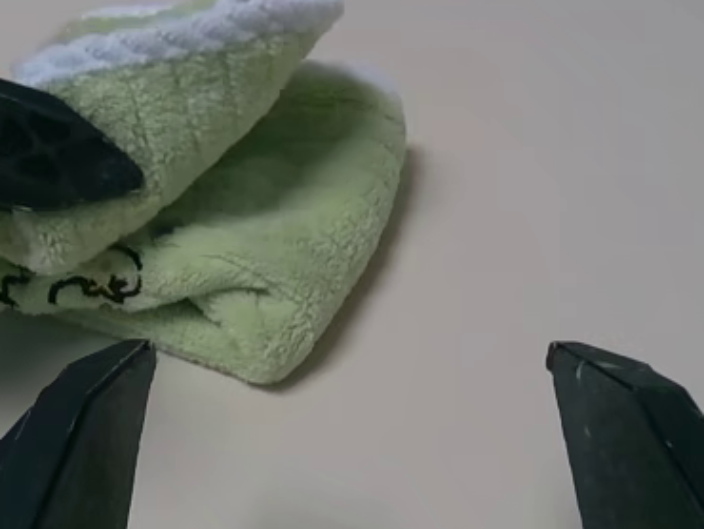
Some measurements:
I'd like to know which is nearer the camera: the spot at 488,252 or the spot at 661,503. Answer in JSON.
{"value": "spot at 661,503"}

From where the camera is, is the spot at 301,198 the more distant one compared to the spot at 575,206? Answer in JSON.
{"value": false}

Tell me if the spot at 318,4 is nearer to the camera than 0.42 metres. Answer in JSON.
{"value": true}

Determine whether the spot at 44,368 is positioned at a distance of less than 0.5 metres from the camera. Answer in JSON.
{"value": true}

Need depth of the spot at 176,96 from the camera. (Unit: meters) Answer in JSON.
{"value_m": 0.20}

